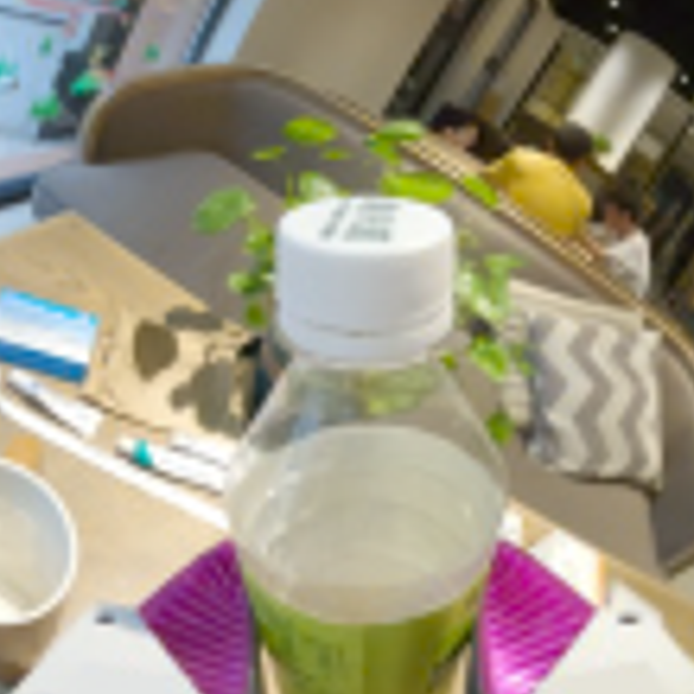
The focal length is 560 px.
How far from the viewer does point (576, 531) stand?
103.4 cm

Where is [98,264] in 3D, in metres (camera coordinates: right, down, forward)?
(-0.293, -0.094, 0.603)

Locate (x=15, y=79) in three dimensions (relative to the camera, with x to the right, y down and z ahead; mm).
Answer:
(-792, -612, 1022)

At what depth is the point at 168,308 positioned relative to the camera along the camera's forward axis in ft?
1.997

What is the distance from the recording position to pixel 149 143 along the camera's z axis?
1.304 m

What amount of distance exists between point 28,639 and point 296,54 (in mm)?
2165

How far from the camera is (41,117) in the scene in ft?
3.900

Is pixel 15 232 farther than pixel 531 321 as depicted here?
No

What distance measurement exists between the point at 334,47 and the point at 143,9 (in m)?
1.156

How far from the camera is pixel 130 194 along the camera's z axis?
1.127 meters

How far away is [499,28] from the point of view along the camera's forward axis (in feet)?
13.952

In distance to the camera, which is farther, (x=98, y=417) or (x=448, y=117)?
(x=448, y=117)

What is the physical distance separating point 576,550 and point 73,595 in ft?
1.581

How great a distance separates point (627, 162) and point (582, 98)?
1.013m

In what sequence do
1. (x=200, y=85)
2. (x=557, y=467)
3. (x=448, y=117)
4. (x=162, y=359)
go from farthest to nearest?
(x=448, y=117)
(x=200, y=85)
(x=557, y=467)
(x=162, y=359)

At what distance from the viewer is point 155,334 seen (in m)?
0.507

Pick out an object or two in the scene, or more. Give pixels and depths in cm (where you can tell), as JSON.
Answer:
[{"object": "clear plastic bottle", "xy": [372, 531]}, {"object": "green plant", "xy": [232, 213], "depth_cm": 44.5}, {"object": "blue-and-white box", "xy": [54, 334], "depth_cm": 44.9}]

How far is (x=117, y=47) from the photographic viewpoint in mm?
1264
